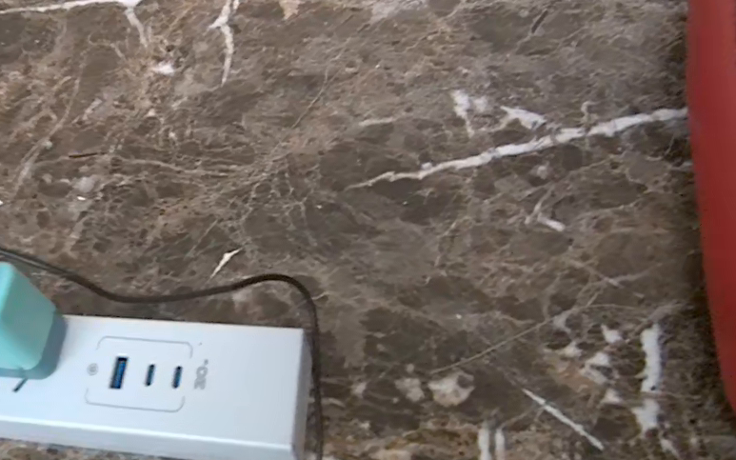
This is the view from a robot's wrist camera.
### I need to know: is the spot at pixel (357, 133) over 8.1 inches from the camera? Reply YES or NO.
YES

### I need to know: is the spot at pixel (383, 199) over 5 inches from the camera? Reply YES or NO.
YES

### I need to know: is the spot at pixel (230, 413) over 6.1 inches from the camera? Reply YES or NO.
YES

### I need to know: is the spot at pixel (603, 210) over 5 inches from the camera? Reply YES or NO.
YES

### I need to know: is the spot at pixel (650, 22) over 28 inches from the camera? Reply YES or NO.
NO

